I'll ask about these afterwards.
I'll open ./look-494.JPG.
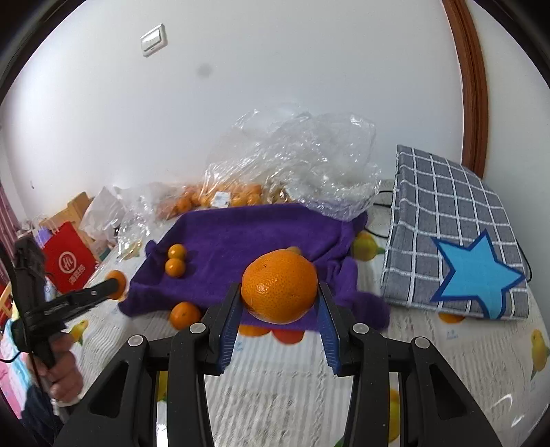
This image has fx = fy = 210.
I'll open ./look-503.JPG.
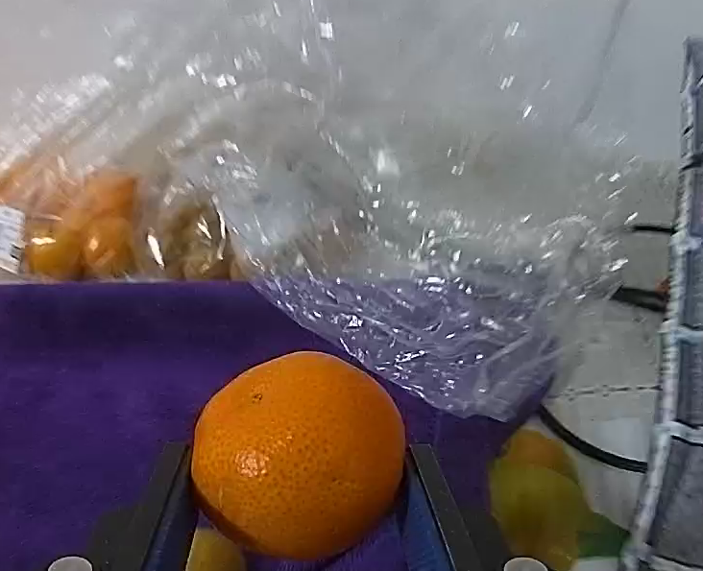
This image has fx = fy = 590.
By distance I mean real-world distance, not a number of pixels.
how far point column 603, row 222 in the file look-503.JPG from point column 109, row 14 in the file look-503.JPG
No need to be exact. 0.29 meters
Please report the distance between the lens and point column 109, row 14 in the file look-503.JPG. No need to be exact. 0.30 meters
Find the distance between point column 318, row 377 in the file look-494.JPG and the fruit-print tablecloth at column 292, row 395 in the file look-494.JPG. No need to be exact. 0.03 meters
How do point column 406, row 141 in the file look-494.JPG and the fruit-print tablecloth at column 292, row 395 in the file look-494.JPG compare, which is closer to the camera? the fruit-print tablecloth at column 292, row 395 in the file look-494.JPG
